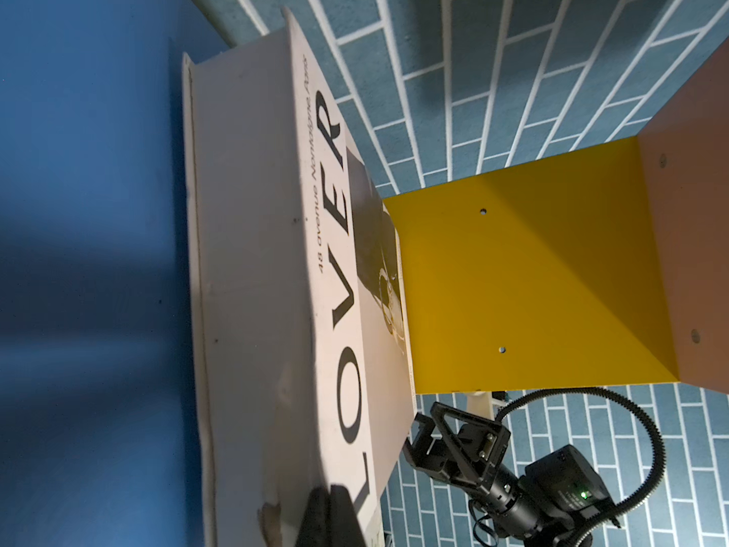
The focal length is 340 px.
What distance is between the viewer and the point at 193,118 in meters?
0.118

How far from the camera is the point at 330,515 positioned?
2.93 inches

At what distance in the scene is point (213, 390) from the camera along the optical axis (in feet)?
0.333

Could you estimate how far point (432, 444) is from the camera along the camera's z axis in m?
0.447

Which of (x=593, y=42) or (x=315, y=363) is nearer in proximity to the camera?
(x=315, y=363)

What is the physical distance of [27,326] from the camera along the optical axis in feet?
0.212

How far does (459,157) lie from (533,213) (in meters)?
0.177

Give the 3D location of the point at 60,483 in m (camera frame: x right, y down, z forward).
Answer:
(-0.067, 0.043, 0.065)

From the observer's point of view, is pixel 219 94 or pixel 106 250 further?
pixel 219 94

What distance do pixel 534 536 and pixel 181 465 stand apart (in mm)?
449

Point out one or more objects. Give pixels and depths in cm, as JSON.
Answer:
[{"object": "LOVER book", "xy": [253, 288], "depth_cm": 10.5}]

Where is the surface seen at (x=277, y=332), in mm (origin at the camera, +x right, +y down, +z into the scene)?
(-27, 17, 100)

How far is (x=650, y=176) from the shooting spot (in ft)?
1.069

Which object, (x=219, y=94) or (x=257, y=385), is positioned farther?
(x=219, y=94)

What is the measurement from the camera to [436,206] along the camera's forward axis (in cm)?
37.4

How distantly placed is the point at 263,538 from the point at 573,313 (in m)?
0.328

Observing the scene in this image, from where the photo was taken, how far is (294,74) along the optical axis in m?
0.115

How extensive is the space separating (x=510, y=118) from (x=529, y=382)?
27.6cm
